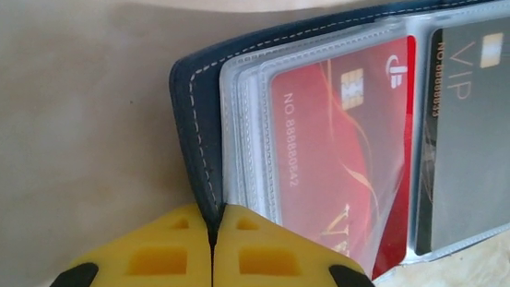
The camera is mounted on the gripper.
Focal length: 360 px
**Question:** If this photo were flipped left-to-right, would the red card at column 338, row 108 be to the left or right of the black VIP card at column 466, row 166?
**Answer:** right

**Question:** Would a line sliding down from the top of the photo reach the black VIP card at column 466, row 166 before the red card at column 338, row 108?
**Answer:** no

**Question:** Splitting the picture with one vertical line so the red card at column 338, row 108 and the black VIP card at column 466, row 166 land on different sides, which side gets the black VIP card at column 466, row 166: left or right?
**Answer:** right

